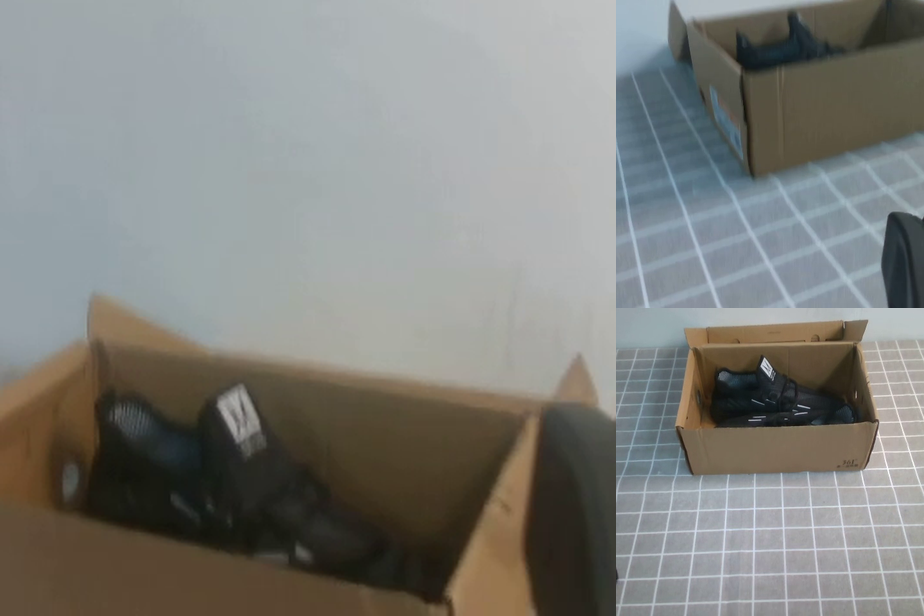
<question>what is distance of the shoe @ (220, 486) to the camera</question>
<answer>63.2 centimeters</answer>
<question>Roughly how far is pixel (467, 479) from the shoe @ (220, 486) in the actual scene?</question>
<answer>15.3 centimeters</answer>
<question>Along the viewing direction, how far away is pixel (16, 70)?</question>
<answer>89.5 centimeters</answer>
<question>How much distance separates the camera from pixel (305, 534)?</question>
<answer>61.6 centimeters</answer>
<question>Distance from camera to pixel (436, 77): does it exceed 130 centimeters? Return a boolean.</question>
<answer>false</answer>
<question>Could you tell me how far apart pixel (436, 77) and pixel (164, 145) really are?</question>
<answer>23.6 centimeters</answer>
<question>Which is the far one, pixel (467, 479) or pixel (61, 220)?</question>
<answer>pixel (61, 220)</answer>
